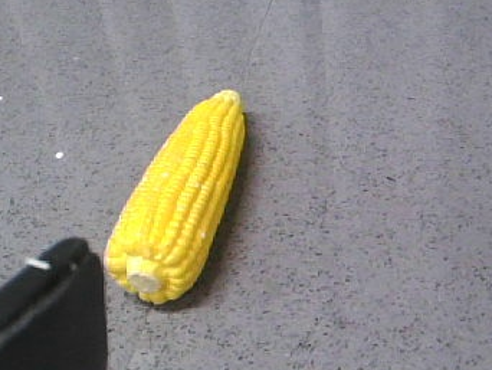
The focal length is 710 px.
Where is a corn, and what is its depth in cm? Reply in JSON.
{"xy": [161, 236], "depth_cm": 35.3}
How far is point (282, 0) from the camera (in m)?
0.699
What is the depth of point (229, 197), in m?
0.445
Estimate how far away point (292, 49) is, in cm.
61.0
